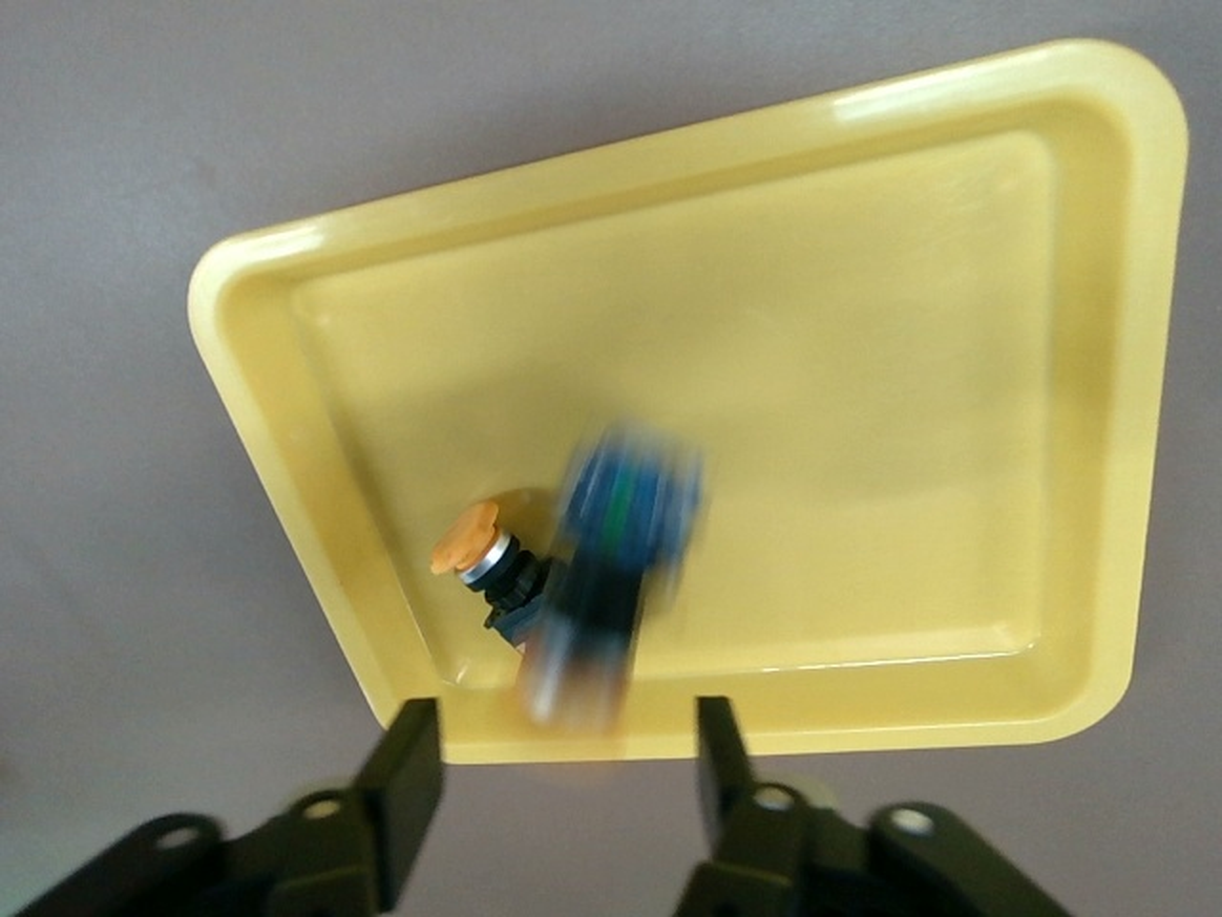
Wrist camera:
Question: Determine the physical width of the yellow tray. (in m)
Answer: about 0.332 m

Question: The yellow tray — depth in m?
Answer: about 0.259 m

